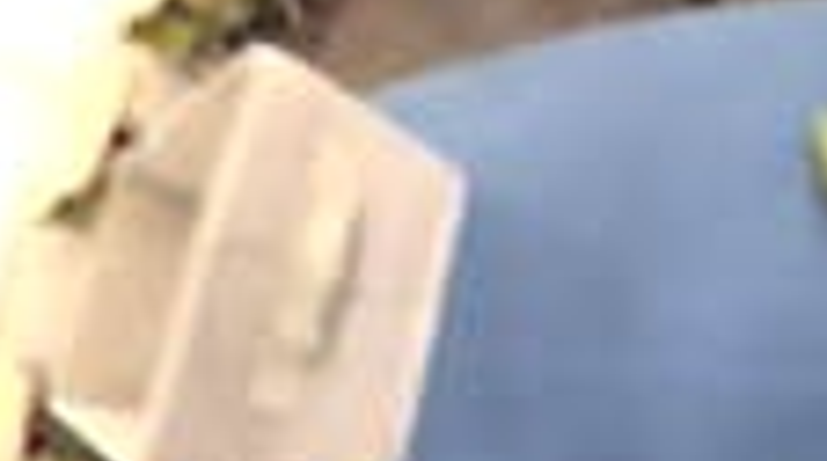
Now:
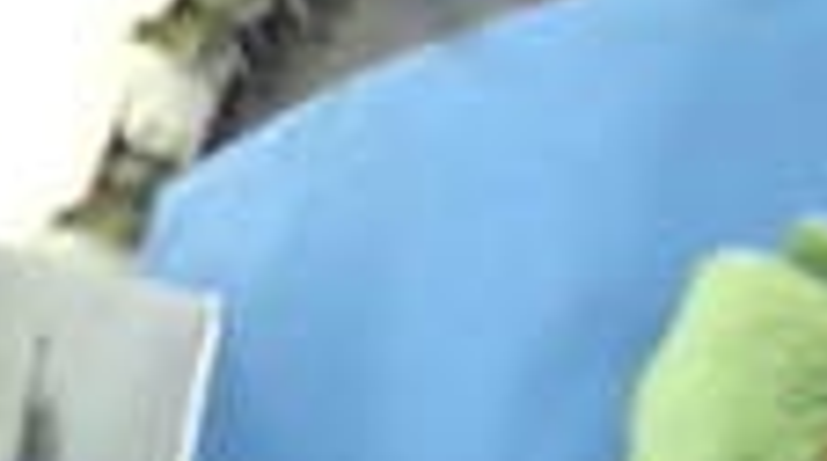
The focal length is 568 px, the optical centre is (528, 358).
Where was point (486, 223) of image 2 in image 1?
[715, 90]
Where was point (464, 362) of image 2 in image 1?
[718, 151]
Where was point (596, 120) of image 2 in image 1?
[771, 44]
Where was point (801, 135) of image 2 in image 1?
out of view
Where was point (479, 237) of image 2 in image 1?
[712, 96]
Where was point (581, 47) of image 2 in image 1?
[753, 11]
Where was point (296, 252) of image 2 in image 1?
[543, 123]
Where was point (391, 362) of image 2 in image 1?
[661, 161]
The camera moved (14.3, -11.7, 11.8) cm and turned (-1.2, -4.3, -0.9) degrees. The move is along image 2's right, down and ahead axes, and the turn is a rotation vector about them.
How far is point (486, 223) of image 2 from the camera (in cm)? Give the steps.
Match in image 1: (715, 90)
Lens distortion: too large to triangulate
Depth: about 16.6 cm
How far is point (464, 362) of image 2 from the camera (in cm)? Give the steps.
Match in image 1: (718, 151)
Lens distortion: too large to triangulate
Depth: about 15.8 cm
